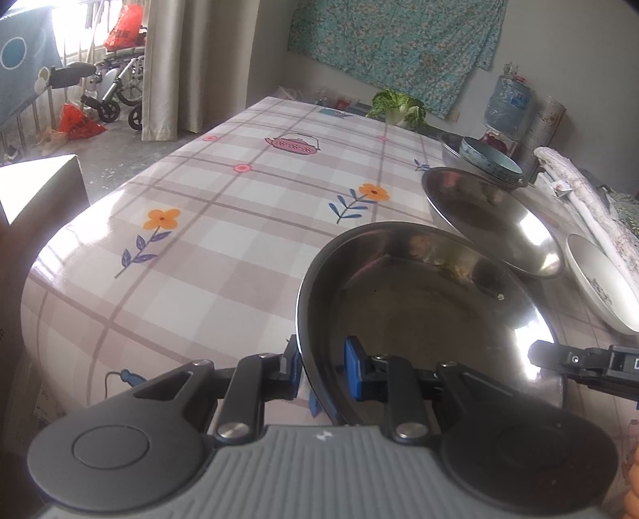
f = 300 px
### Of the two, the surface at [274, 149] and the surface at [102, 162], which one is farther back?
The surface at [102, 162]

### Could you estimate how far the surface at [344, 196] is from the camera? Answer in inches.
~12.1 in

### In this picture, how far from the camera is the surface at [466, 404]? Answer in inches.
~2.6 in

